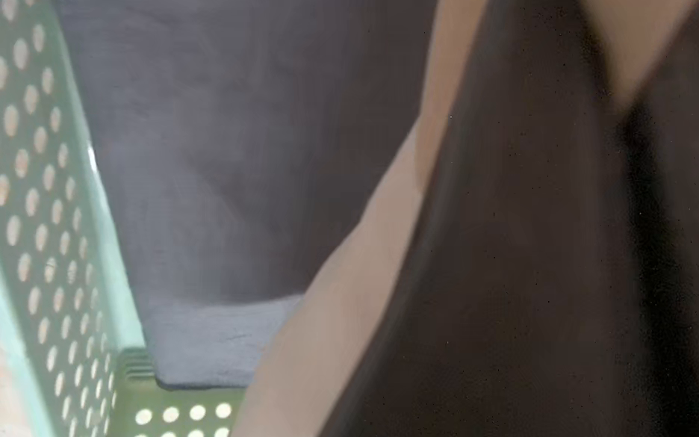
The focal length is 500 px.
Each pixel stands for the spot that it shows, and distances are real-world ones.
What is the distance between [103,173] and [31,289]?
0.054 m

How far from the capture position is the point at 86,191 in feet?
0.778

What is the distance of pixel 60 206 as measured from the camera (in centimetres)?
22.2

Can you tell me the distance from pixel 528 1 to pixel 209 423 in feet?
0.826

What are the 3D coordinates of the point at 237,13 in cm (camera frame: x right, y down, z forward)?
(-4.5, -7.7, 20.2)

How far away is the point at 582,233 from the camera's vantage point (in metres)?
0.063

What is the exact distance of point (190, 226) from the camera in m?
0.241

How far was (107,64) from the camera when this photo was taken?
209mm

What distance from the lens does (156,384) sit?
0.261m

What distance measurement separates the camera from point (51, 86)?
0.208 meters

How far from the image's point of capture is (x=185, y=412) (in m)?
0.263

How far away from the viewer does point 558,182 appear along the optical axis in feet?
0.212

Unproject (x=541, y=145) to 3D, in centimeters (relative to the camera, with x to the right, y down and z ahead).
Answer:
(2.6, -0.9, 6.6)

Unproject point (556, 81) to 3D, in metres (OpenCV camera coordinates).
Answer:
(0.029, -0.018, 0.070)
